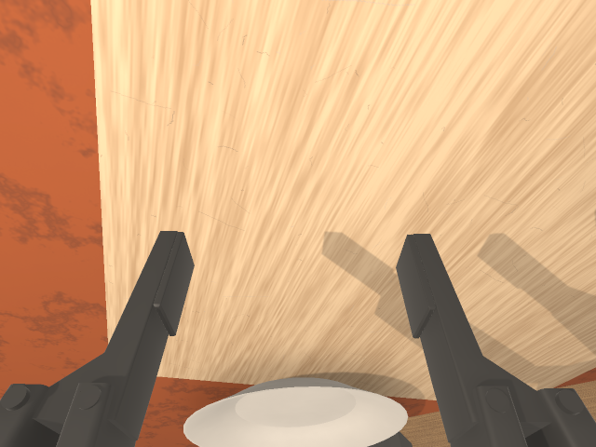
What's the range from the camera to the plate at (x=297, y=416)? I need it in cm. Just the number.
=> 37.4
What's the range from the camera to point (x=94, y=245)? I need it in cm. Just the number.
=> 18.5
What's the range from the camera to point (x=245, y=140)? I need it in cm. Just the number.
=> 14.6
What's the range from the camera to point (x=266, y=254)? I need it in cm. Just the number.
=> 19.7
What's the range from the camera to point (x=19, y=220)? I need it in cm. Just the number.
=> 17.1
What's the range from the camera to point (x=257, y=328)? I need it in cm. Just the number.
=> 25.2
